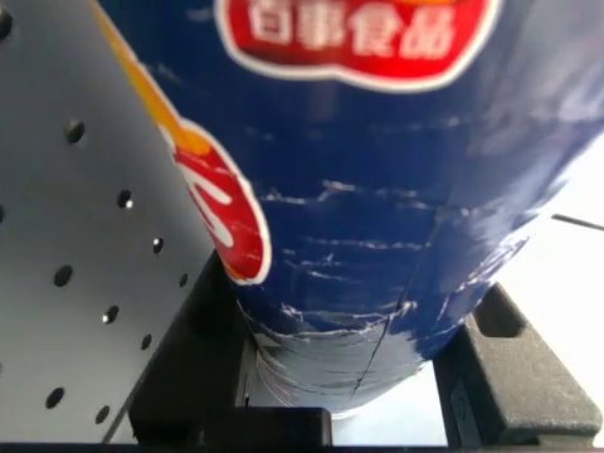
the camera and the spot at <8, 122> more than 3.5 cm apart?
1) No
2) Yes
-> 2
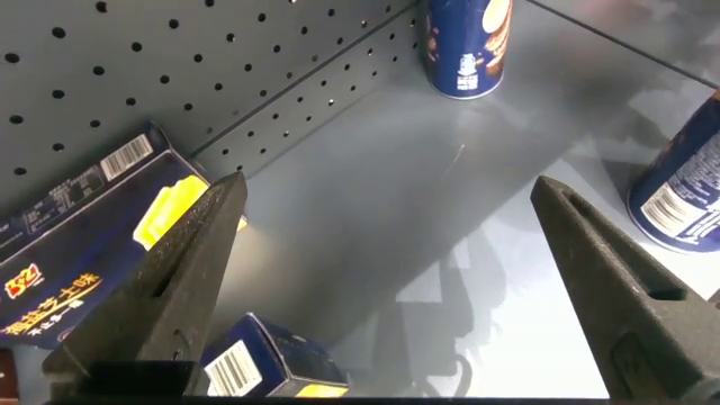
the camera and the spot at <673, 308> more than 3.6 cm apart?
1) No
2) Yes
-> 2
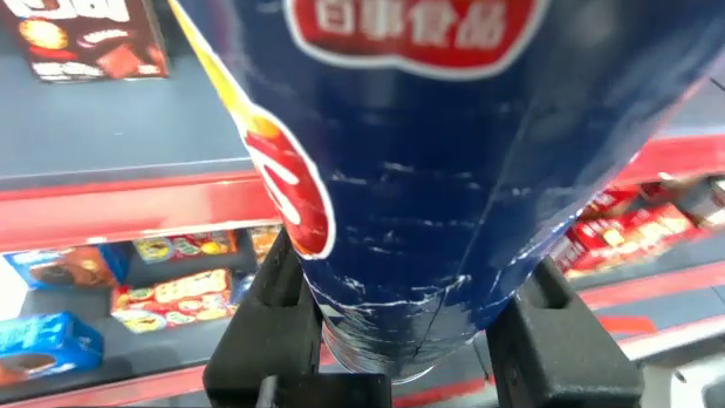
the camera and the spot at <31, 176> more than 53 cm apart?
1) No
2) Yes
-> 1
